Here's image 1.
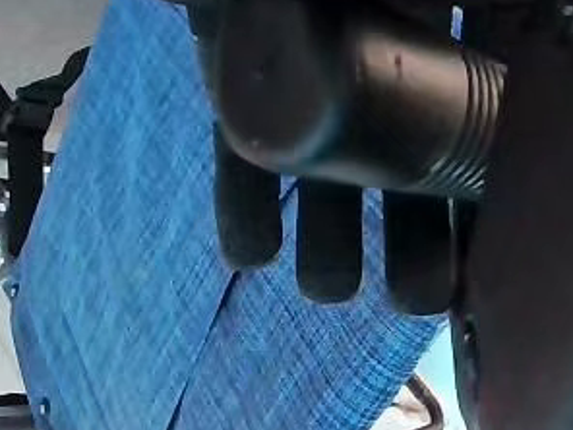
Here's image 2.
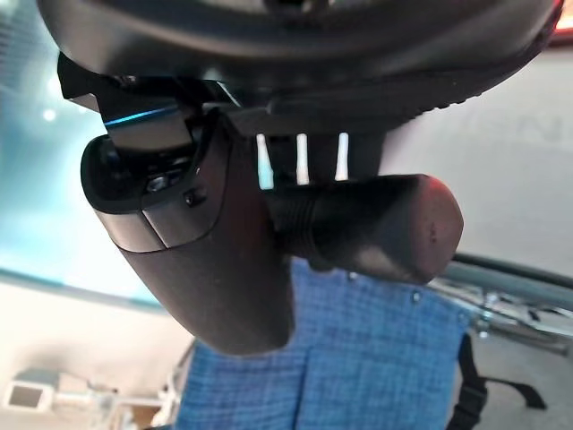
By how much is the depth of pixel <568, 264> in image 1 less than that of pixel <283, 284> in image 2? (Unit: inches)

1.3

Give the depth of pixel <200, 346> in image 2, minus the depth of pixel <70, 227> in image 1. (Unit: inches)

-11.3

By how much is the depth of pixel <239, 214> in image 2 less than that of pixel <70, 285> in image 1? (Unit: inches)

15.1

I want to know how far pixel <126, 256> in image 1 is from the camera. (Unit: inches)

15.0

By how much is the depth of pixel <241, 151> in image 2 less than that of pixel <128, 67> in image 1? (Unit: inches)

11.7

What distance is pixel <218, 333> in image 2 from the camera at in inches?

3.2

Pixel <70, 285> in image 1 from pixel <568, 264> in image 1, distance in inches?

17.2

